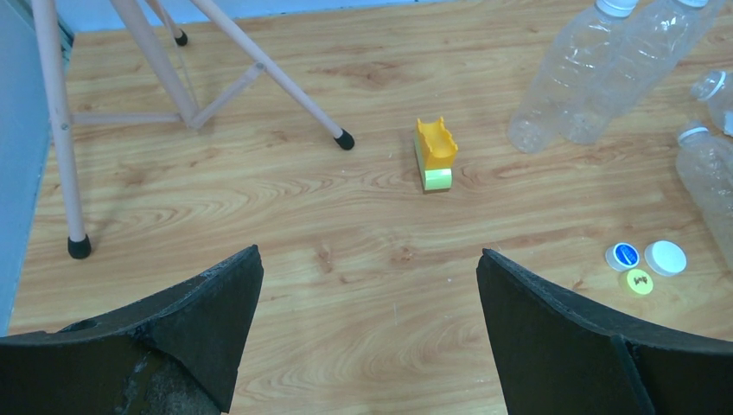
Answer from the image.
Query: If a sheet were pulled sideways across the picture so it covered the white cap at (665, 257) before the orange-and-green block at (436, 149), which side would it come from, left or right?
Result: right
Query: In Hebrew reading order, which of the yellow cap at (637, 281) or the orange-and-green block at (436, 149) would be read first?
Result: the yellow cap
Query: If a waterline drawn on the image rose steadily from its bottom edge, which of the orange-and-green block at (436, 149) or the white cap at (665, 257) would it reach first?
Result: the white cap
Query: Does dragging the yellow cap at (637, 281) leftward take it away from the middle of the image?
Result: no
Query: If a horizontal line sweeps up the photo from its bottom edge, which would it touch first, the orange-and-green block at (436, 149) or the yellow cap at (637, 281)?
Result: the yellow cap
